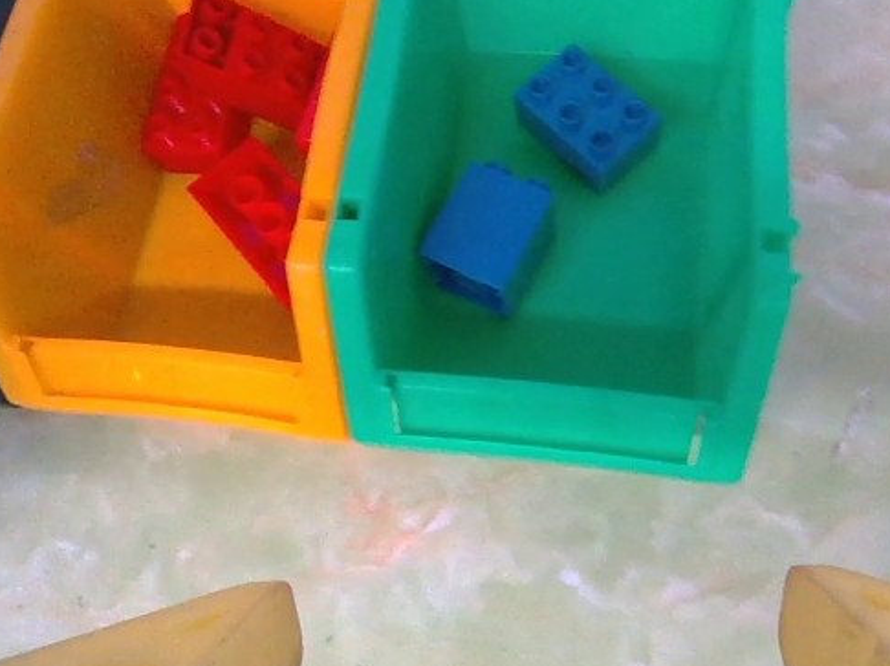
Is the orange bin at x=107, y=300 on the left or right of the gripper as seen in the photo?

Left

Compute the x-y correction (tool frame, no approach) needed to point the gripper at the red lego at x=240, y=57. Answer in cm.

10.6 centimetres left / 5.4 centimetres up

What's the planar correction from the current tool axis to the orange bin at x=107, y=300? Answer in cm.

15.9 centimetres left / 3.0 centimetres down

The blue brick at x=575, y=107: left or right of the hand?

Right

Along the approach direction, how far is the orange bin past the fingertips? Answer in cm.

About 17.7 centimetres

